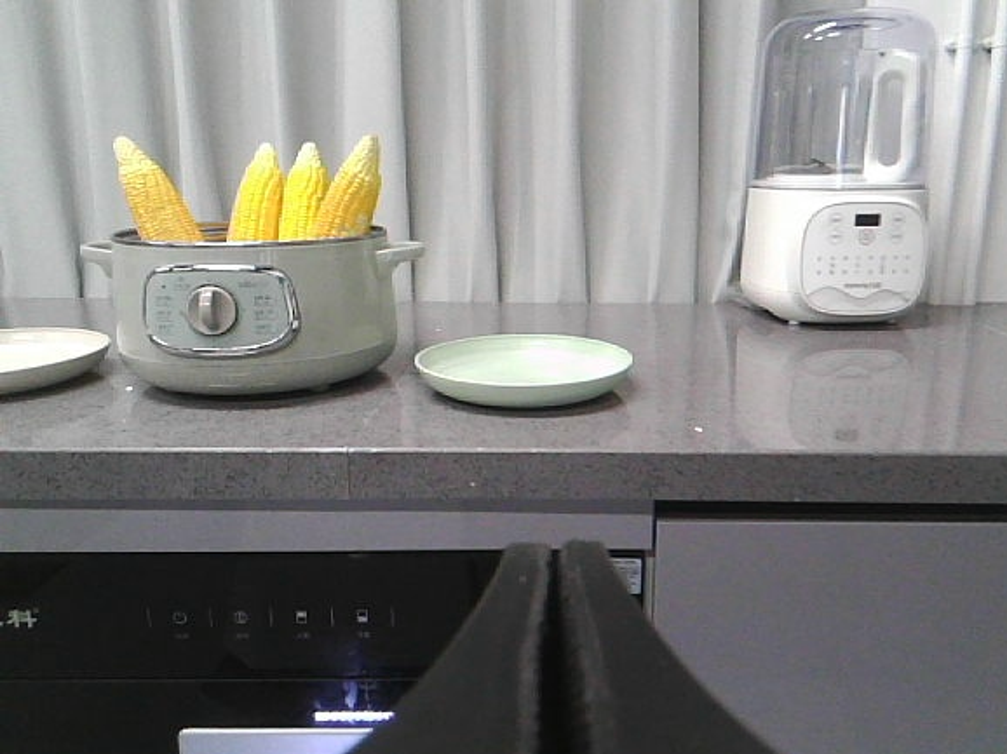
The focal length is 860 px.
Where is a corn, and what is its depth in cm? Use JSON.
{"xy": [161, 213], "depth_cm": 78.1}
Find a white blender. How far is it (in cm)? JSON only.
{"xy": [833, 235], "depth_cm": 100.8}
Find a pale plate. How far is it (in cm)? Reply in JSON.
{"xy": [32, 347], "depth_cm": 88.2}
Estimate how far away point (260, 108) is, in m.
1.179
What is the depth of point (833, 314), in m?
1.036
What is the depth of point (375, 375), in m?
0.833
